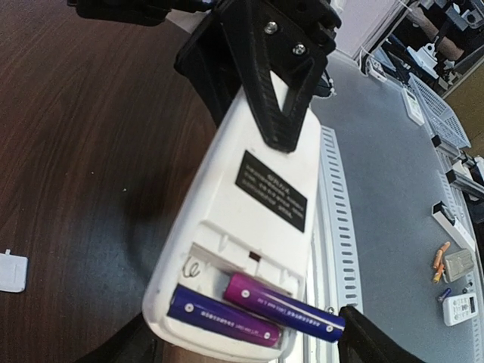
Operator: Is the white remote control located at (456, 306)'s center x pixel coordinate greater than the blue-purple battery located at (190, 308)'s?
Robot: Yes
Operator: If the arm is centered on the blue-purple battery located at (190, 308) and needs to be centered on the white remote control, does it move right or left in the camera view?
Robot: Right
